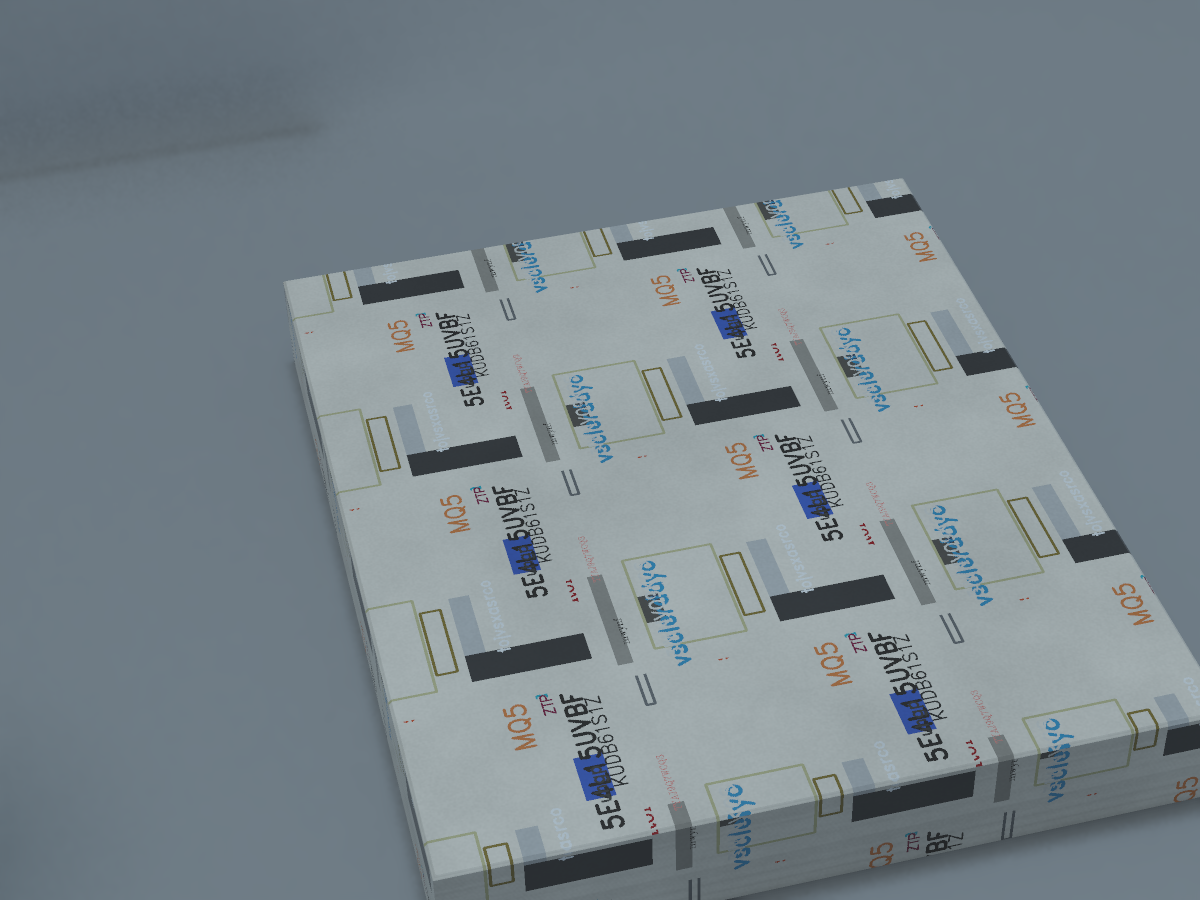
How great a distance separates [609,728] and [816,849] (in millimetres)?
54

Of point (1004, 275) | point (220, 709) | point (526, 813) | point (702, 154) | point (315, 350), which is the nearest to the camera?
point (526, 813)

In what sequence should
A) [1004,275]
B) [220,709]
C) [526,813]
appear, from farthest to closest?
[1004,275], [220,709], [526,813]

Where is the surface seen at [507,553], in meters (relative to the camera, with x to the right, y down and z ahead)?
(-0.023, 0.025, 0.599)

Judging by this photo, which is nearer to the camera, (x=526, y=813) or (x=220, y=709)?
(x=526, y=813)

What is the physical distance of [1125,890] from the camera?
1.812ft

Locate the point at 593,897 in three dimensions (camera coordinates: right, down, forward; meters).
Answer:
(-0.001, 0.099, 0.540)

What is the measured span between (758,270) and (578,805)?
7.94 inches

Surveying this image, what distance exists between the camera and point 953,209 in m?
0.754

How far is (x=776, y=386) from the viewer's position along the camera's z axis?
645 mm

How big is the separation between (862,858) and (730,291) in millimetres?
185

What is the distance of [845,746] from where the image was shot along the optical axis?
0.548 m

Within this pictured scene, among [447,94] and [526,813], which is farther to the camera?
[447,94]

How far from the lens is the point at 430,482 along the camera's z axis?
2.033ft

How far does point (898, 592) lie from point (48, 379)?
26.5 cm

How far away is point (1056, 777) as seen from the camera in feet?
1.815

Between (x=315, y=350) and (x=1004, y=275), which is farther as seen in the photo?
(x=1004, y=275)

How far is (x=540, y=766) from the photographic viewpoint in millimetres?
546

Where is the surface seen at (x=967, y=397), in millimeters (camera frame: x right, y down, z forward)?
(97, -14, 640)

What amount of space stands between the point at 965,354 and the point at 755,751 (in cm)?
15.5

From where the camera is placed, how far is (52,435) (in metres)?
0.683

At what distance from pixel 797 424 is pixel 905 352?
0.042 meters

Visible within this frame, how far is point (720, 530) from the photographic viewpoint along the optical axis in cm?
60.3
